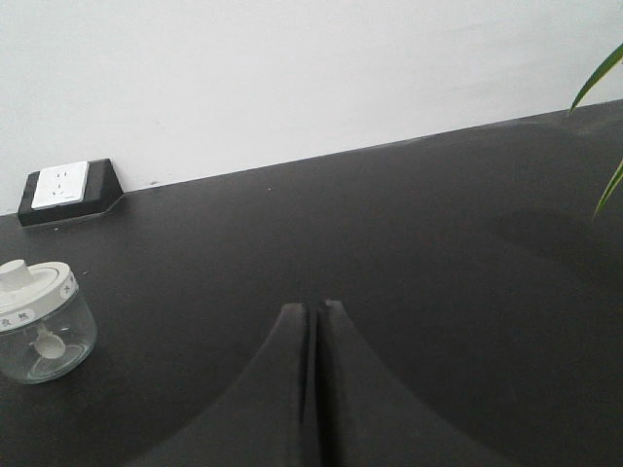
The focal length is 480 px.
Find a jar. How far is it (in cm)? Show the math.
Position in the image: (40, 324)
Edge pixels: (48, 262), (48, 380)
Apparent size = 380 − 262 = 118 px
Actual size ≈ 10.2 cm
Distance from the camera = focal length × actual size / apparent size = 480 × 10.2 / 118 = 41.5 cm
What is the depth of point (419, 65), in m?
0.80
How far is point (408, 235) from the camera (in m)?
0.52
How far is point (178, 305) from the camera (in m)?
0.48
